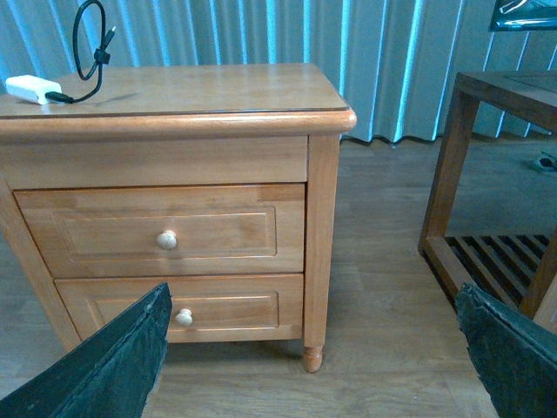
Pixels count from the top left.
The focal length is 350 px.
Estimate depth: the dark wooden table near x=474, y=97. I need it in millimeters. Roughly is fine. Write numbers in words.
six hundred sixty millimetres
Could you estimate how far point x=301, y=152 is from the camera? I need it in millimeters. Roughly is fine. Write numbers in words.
four hundred twelve millimetres
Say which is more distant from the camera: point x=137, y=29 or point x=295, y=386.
point x=137, y=29
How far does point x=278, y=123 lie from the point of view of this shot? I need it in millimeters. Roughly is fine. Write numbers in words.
three hundred eighty-six millimetres
